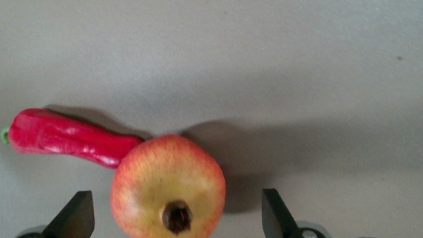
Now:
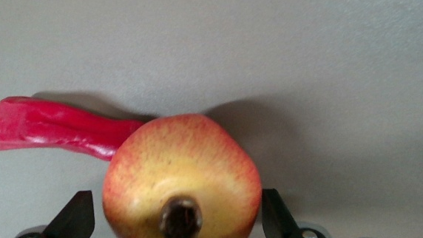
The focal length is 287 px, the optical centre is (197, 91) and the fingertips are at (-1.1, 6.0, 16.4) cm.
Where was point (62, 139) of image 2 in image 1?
[74, 150]
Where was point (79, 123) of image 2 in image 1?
[88, 138]
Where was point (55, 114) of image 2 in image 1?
[68, 130]
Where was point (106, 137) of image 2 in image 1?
[110, 150]
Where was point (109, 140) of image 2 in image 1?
[113, 152]
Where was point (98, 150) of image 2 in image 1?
[105, 160]
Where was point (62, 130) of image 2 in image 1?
[74, 143]
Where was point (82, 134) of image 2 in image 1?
[90, 146]
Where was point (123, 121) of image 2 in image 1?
[124, 137]
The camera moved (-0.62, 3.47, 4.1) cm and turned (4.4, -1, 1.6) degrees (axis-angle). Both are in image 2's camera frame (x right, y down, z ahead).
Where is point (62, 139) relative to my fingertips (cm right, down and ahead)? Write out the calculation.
In image 1: (74, 150)
Lens distortion: small
Without the rotation = (74, 150) rotated by (-4.4, 1, -1.6) degrees = (80, 176)
Disparity in y = 176 - 139 = 37 px
Pixels from centre = 176 - 91 = 85 px
Depth = (focal length * move down - pixels from centre * move ahead) / disparity = (287 * 3.47 - 85 * 4.1) / 37 = (995.89 - 348.5) / 37 = 647.39 / 37 = 17.5 cm
Right of the camera = (x - centre x) * depth / focal length = (62 - 197) * 17.5 / 287 = -8.2 cm
Down from the camera = (y - centre y) * depth / focal length = (139 - 91) * 17.5 / 287 = 2.9 cm
Offset = (right, down, depth) - fingertips = (-8.2, 2.9, 17.5) - (-1.1, 6.0, 16.4) = (-7.1, -3.1, 1.1) cm
Between the fingers? no
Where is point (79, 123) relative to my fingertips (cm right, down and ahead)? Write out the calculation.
In image 1: (88, 138)
Lens distortion: small
Without the rotation = (88, 138) rotated by (-4.4, 1, -1.6) degrees = (94, 164)
Disparity in y = 164 - 123 = 41 px
Pixels from centre = 164 - 91 = 73 px
Depth = (focal length * move down - pixels from centre * move ahead) / disparity = (287 * 3.47 - 73 * 4.1) / 41 = (995.89 - 299.3) / 41 = 696.59 / 41 = 17.0 cm
Right of the camera = (x - centre x) * depth / focal length = (79 - 197) * 17.0 / 287 = -7.0 cm
Down from the camera = (y - centre y) * depth / focal length = (123 - 91) * 17.0 / 287 = 1.9 cm
Offset = (right, down, depth) - fingertips = (-7.0, 1.9, 17.0) - (-1.1, 6.0, 16.4) = (-5.9, -4.1, 0.6) cm
Between the fingers? no
